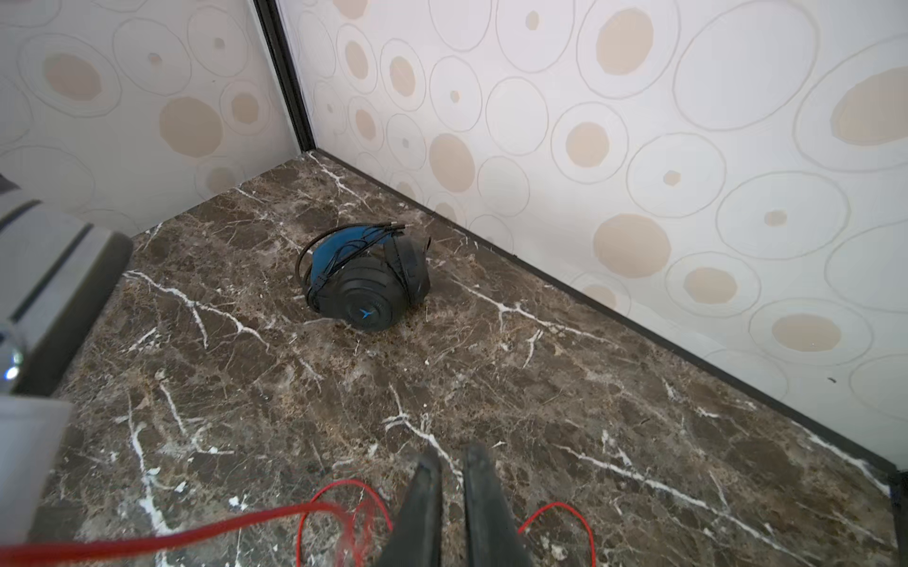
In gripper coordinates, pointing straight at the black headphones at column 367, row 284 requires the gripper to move down.
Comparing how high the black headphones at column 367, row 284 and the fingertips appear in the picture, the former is higher.
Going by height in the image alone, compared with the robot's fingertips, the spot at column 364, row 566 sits lower.
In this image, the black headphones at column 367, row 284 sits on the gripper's left.
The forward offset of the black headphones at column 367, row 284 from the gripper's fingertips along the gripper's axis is 11.9 inches.
